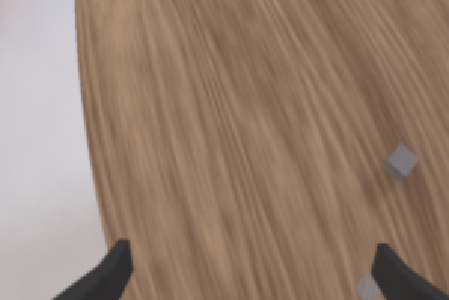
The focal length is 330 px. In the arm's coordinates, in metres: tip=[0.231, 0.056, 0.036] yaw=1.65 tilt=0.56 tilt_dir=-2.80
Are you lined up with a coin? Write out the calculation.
Coin: pixel (368, 288)
Going straight down, the gripper lands at: (267, 256)
Gap right in the image ≈ 0.072 m
Gap up in the image ≈ -0.024 m
Image right, in the arm's axes = (cos(yaw), sin(yaw)) = (cos(1.65), sin(1.65)) = (-0.079, 0.997)
Image up, in the arm's axes = (-sin(yaw), cos(yaw)) = (-0.997, -0.079)
Move = gap right × image right + gap up × image up = 0.072 × (-0.079, 0.997) + (-0.024) × (-0.997, -0.079) = (0.018, 0.074) m
Target = tip + move = (0.231, 0.056) + (0.018, 0.074) = (0.249, 0.130) m
Length of the move = √(0.018² + 0.074²) = 0.076 m
Lined up (within 0.02 m)? 0.076 ≥ 0.02, so no
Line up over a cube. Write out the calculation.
Cube: pixel (400, 162)
Going straight down, the gripper lands at: (267, 256)
Gap right in the image ≈ 0.094 m
Gap up in the image ≈ 0.064 m
Image right, in the arm's axes = (cos(yaw), sin(yaw)) = (cos(1.65), sin(1.65)) = (-0.079, 0.997)
Image up, in the arm's axes = (-sin(yaw), cos(yaw)) = (-0.997, -0.079)
Move = gap right × image right + gap up × image up = 0.094 × (-0.079, 0.997) + 0.064 × (-0.997, -0.079) = (-0.071, 0.089) m
Target = tip + move = (0.231, 0.056) + (-0.071, 0.089) = (0.160, 0.145) m
Length of the move = √((-0.071)² + 0.089²) = 0.114 m
Lined up to begin with (within 0.02 m)? 0.114 ≥ 0.02, so no
